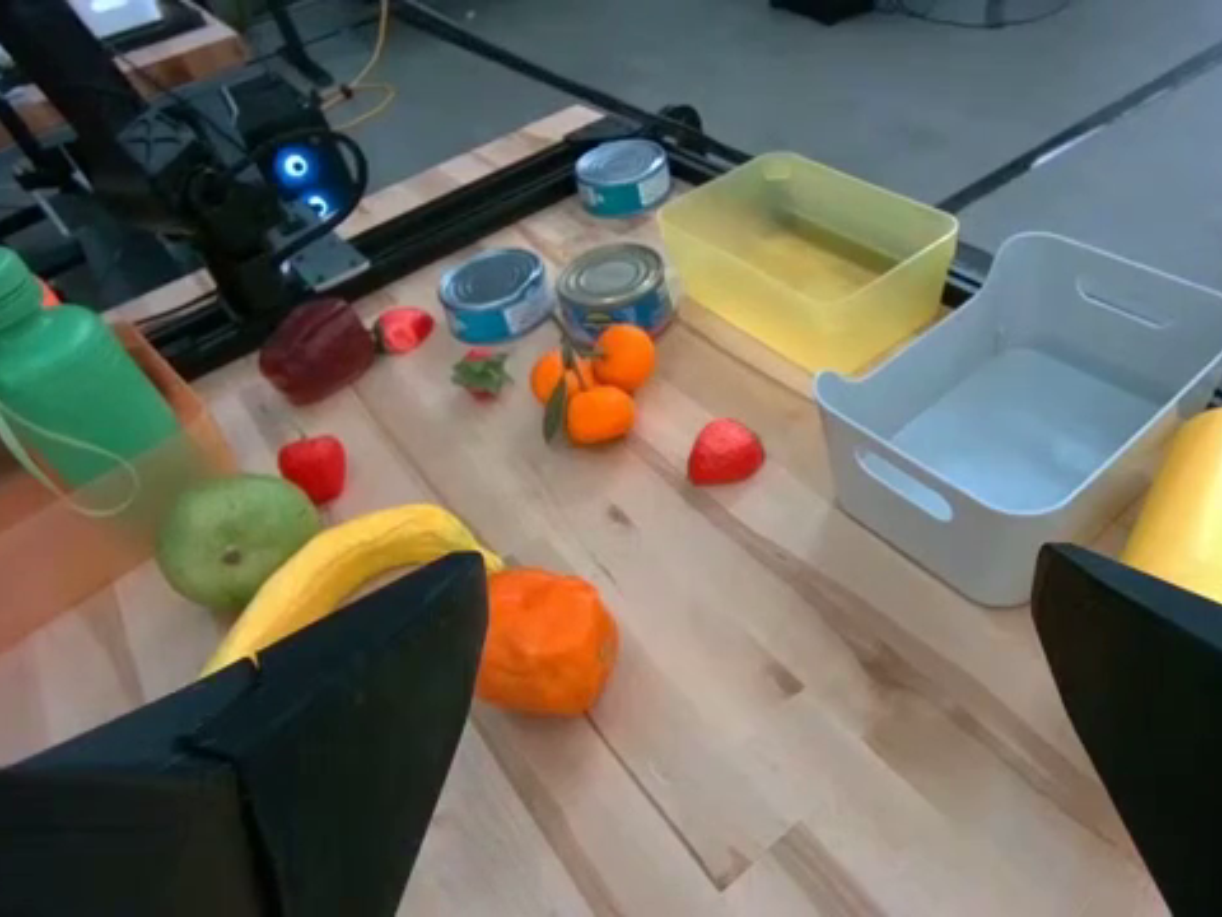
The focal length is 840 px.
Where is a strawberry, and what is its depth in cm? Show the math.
Location: (724, 459)
Opposite edges: (691, 453), (762, 447)
Size in the image = √((762 - 691)² + (453 - 447)²) = 71 px
Physical size ≈ 4.2 cm
Depth = focal length × physical size / size in the image = 840 × 4.2 / 71 = 49.7 cm
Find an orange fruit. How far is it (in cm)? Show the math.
Location: (622, 365)
Opposite edges: (614, 386), (635, 326)
Size in the image = √((635 - 614)² + (386 - 326)²) = 64 px
Physical size ≈ 4.3 cm
Depth = focal length × physical size / size in the image = 840 × 4.3 / 64 = 56.4 cm
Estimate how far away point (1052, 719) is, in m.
0.360
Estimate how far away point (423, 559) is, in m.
0.474
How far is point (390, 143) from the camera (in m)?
3.062
